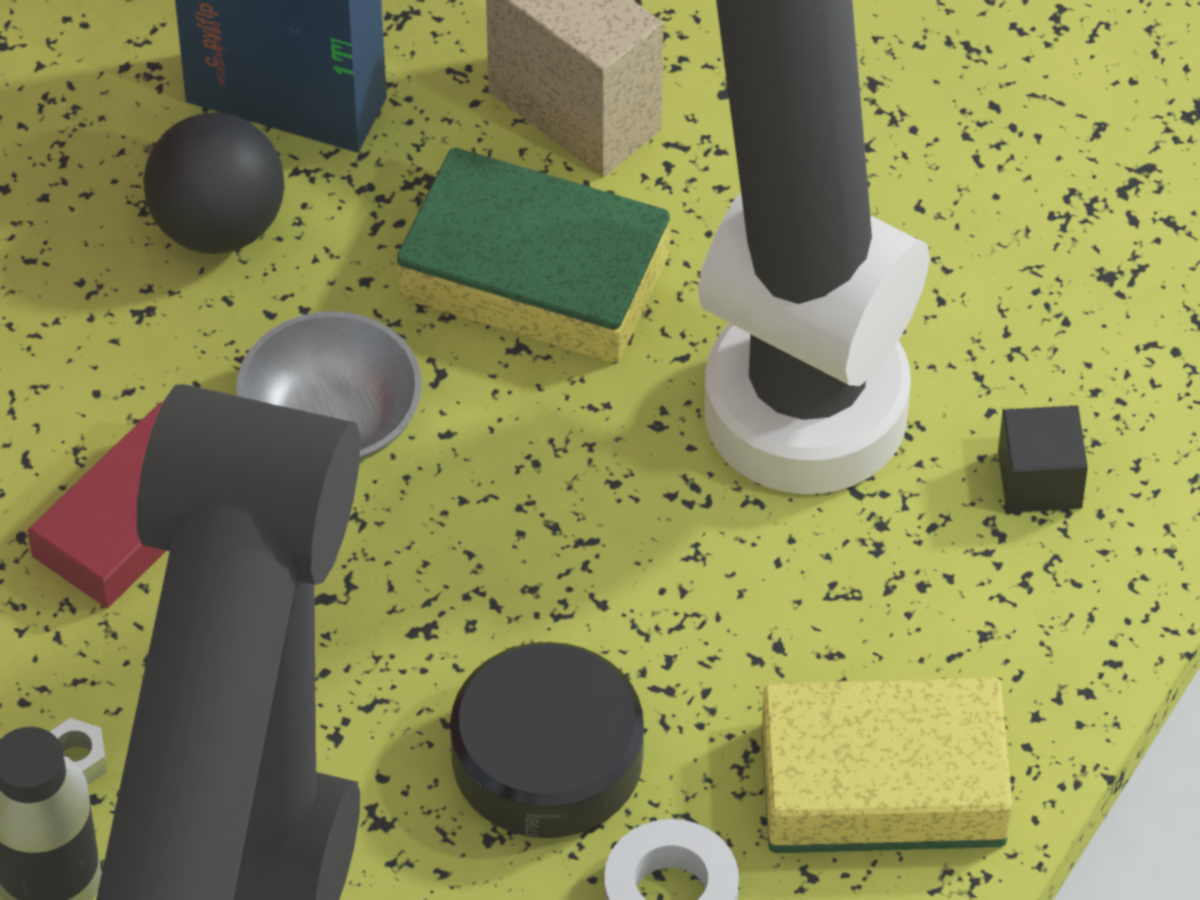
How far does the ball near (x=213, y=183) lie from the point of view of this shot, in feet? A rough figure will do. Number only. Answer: 8
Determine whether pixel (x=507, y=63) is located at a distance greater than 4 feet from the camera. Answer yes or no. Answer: Yes.
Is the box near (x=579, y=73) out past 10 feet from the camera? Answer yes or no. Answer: No.
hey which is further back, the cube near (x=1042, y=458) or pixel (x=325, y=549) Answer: cube near (x=1042, y=458)
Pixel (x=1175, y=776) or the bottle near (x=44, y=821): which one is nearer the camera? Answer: bottle near (x=44, y=821)
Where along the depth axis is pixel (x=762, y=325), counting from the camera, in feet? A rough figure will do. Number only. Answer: 7
